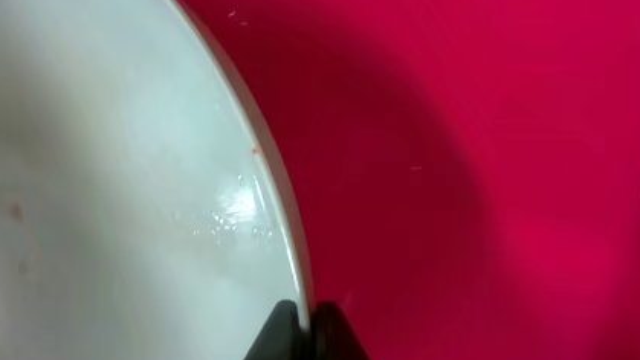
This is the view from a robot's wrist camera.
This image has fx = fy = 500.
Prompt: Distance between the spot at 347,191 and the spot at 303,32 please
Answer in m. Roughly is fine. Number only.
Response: 0.05

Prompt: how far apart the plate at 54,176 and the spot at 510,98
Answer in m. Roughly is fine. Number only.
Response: 0.12

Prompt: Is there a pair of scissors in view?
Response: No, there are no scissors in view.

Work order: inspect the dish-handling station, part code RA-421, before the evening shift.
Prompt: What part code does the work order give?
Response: The part code is RA-421.

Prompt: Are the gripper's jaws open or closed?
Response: The gripper looks closed, with its dark tips nearly together at the rim of the white dish.

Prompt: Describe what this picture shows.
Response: A close-up shows part of a shiny white dish with a curved rim and a few small reddish marks, against a glossy red surface, with dark gripper tips at the bottom edge.

